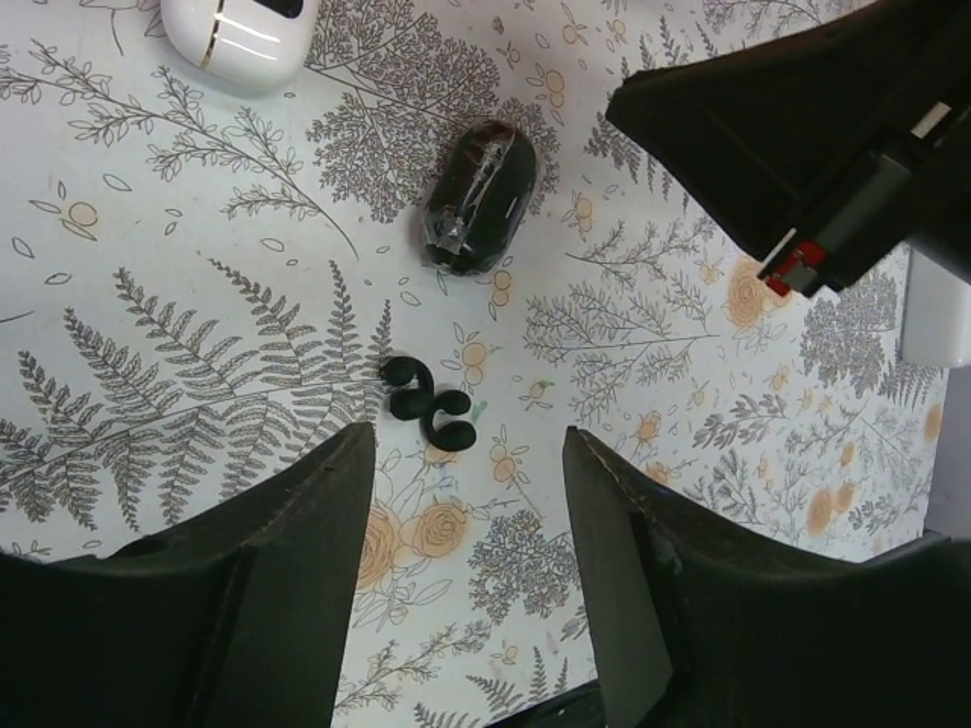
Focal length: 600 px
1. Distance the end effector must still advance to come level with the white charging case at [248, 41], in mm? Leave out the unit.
112
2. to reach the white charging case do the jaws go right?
no
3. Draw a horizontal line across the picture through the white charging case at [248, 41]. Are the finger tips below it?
yes
